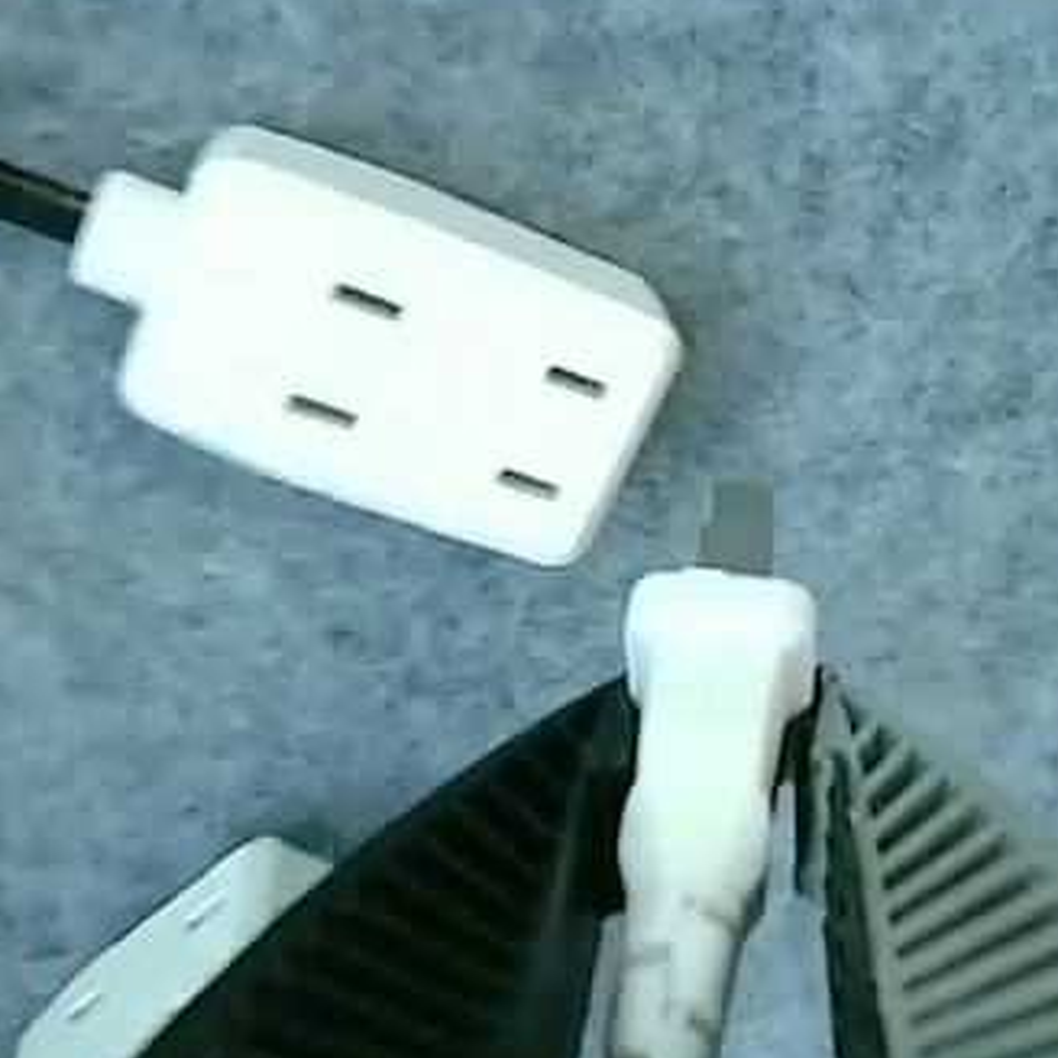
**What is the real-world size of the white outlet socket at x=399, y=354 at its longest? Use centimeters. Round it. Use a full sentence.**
The true length of the white outlet socket at x=399, y=354, not its pixel size, is 6 centimeters.

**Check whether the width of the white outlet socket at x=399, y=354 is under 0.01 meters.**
no

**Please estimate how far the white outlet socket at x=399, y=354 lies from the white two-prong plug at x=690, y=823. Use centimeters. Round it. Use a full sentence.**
The segment joining the white outlet socket at x=399, y=354 and the white two-prong plug at x=690, y=823 has a length of 6 centimeters.

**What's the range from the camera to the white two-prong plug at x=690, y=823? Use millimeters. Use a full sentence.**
The z-distance from the camera to the white two-prong plug at x=690, y=823 is 117 millimeters.

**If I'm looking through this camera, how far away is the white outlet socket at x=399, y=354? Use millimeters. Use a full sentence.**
From the lens, the white outlet socket at x=399, y=354 is about 142 millimeters away.

